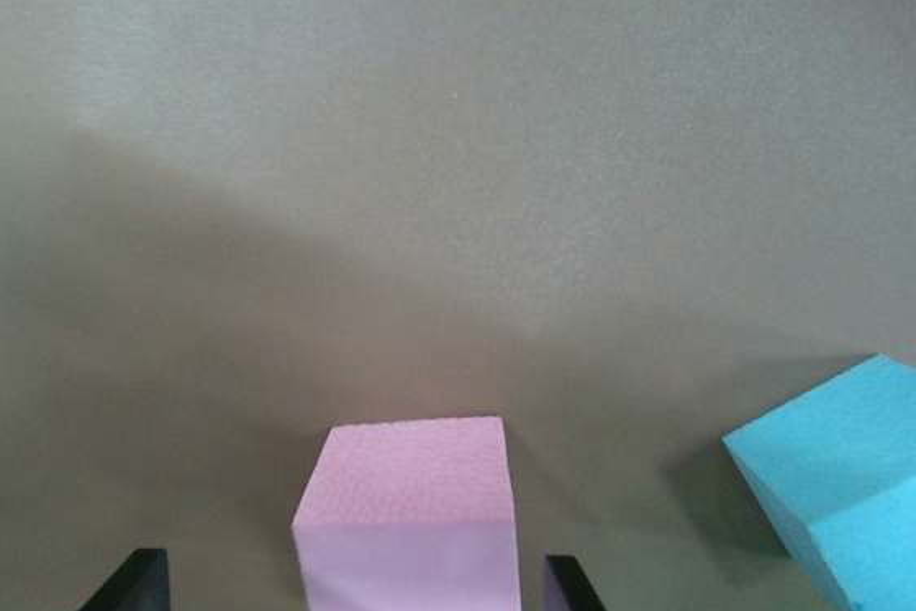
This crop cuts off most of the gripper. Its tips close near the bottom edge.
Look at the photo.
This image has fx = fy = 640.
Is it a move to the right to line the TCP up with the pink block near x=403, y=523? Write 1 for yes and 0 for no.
1
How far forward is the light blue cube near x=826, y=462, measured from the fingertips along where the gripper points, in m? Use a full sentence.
Moving straight along its axis, the tool tip reaches the level of the light blue cube near x=826, y=462 after 0.026m.
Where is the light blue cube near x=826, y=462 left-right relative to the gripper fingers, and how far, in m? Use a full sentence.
Lining my fingers up with the light blue cube near x=826, y=462 takes a sideways move of 0.138m to the right.
